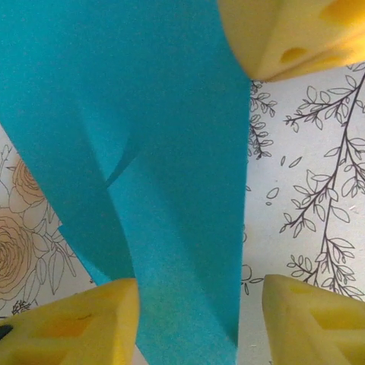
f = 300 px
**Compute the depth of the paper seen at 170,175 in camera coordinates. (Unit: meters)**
about 0.120 m

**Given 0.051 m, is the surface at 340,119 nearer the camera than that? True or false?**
false

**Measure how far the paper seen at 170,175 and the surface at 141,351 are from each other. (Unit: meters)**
about 0.068 m

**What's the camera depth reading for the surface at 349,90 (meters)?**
about 0.106 m

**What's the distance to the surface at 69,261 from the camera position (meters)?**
about 0.129 m

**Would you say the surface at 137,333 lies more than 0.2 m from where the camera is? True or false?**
false

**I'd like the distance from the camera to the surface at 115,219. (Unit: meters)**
about 0.125 m

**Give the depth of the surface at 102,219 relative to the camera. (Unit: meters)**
about 0.127 m

